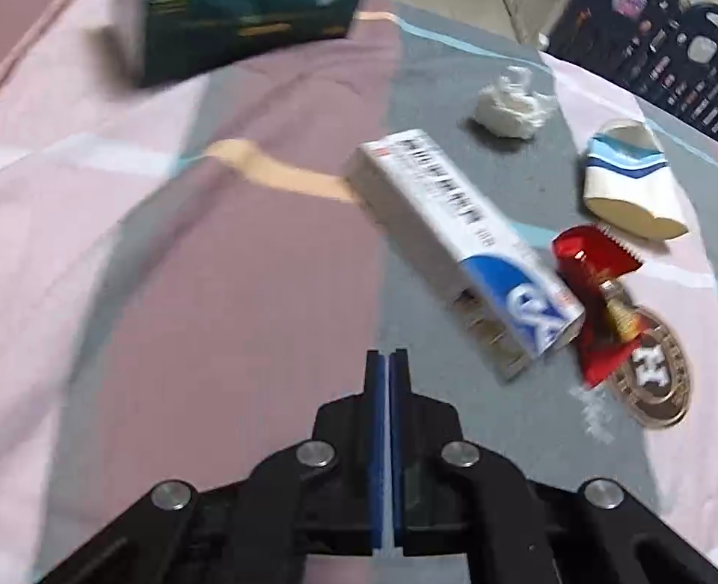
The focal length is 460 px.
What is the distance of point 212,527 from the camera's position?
68 millimetres

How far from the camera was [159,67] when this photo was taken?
0.22m

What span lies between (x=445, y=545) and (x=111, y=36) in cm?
32.7

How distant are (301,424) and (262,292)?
0.06 meters

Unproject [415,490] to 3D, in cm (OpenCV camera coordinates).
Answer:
(0.9, 3.5, 7.5)

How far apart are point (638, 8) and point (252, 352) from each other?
1584mm

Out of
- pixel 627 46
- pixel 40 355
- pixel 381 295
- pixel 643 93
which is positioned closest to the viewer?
pixel 40 355

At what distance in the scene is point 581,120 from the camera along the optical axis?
34.1 cm

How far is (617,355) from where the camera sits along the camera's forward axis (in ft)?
0.67

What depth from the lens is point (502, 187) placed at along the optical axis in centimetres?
26.6

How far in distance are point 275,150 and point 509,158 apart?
154 mm

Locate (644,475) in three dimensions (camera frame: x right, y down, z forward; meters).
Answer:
(0.146, 0.099, 0.192)

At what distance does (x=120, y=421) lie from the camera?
0.15 meters

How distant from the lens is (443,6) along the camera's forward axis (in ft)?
4.74

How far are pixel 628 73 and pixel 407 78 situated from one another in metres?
1.49

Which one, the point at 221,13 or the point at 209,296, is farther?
the point at 221,13

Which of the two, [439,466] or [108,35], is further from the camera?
[108,35]

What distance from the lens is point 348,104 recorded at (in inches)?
10.19

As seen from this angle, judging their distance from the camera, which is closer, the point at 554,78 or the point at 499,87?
the point at 499,87

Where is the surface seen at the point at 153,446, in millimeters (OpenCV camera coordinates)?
(-74, 57, 148)

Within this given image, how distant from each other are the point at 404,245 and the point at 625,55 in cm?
155.6

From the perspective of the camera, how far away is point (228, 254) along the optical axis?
0.633ft

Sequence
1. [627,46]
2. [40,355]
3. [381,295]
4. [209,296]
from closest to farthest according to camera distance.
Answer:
[40,355] → [209,296] → [381,295] → [627,46]
